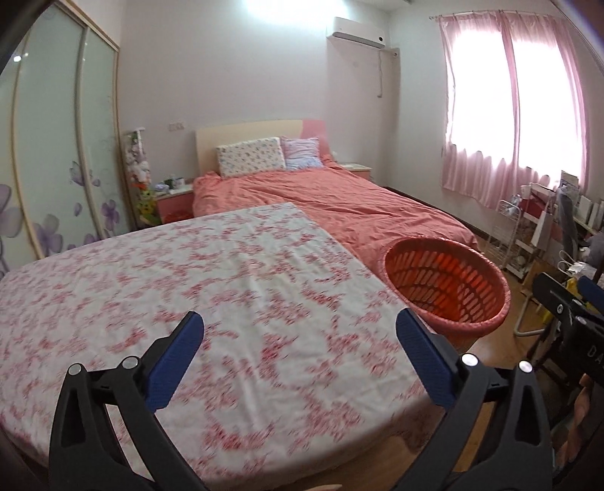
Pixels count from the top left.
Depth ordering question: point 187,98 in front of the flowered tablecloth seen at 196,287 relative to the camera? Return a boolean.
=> False
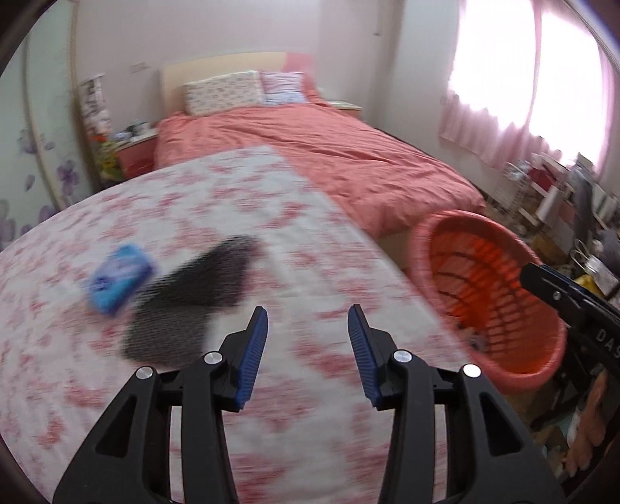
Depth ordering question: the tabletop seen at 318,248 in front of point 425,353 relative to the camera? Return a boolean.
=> False
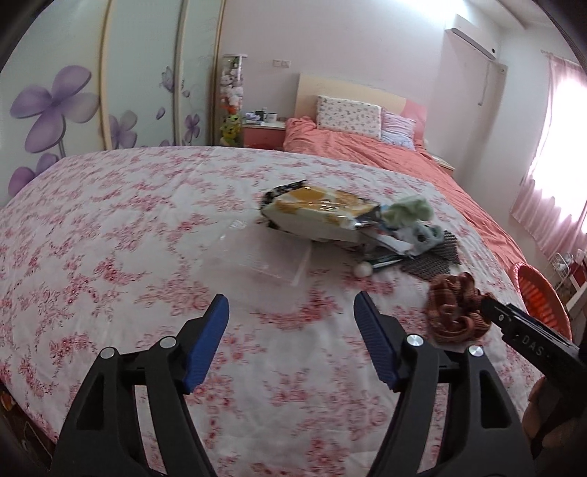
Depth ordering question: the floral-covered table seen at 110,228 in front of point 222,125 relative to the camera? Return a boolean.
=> True
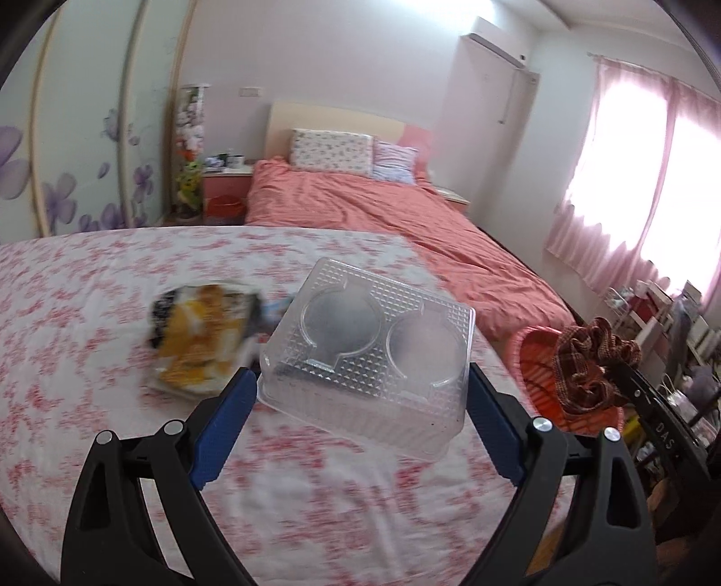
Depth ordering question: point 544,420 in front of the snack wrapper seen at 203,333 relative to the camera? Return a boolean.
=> True
